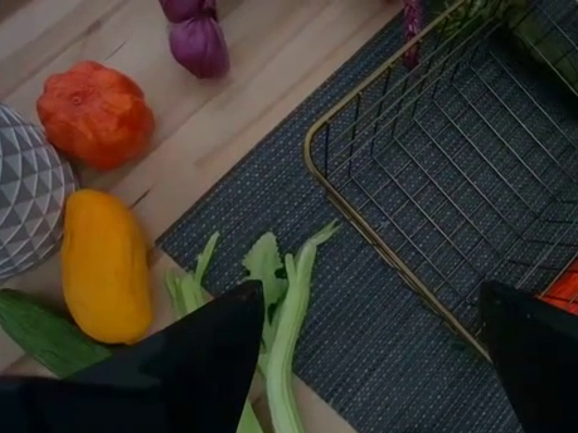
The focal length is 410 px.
**Question:** Would the fingers be to the right of the cucumber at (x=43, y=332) in this picture? (Y/N)
**Answer:** Y

**Question:** To reach the red pepper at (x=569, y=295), which way would the cucumber need to slide across the image, right or left?
**Answer:** Right

**Question:** Based on this camera view, which vertical direction (down or up) increases the gripper's clearance from the cucumber?
**Answer:** Up

**Question:** Suppose the gripper extends 10 centimetres forward. Do the fingertips end up short of the point level with the cucumber? (Y/N)
**Answer:** Y

